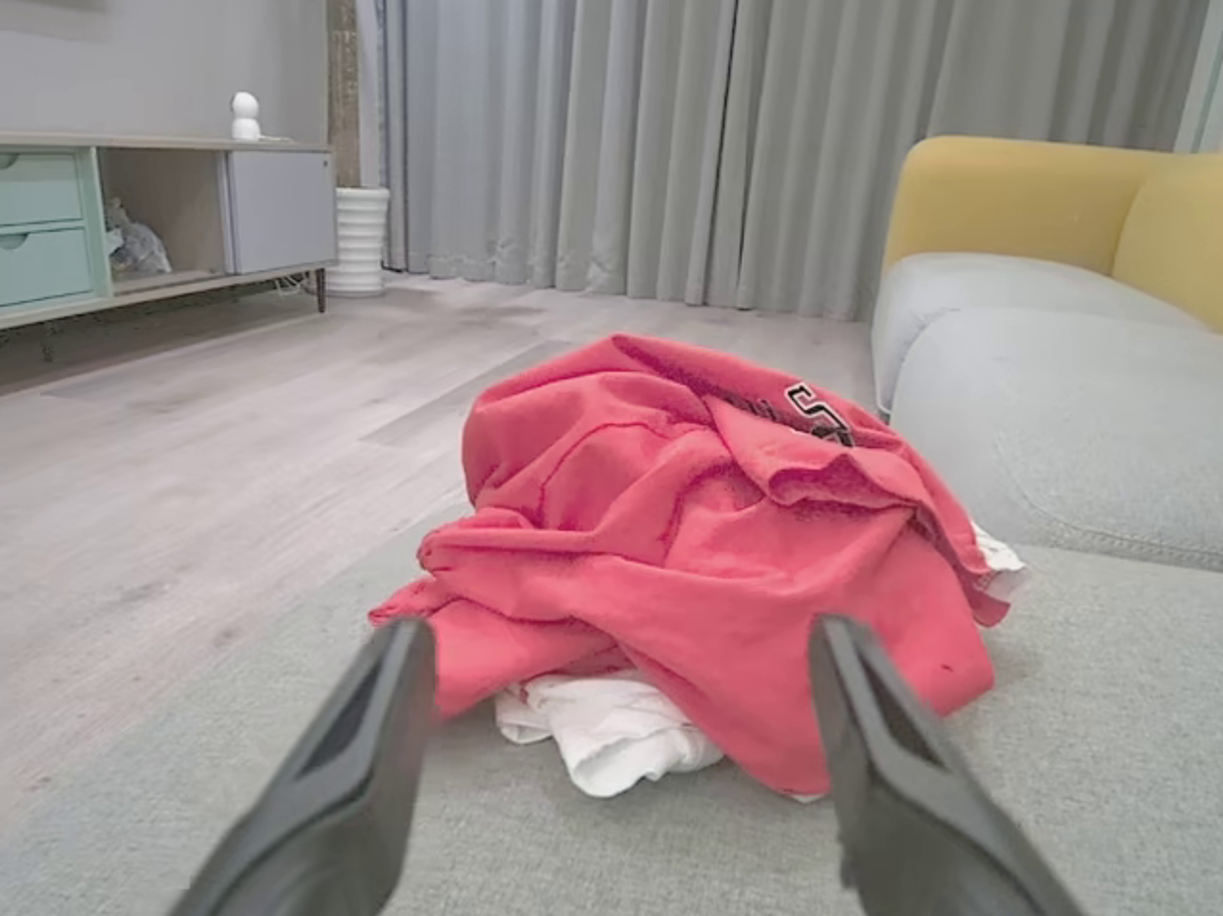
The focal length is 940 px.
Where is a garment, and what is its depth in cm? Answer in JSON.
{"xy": [708, 510], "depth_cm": 29.8}
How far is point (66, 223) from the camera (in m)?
1.943
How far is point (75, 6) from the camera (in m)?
2.260
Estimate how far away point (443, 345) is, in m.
2.654
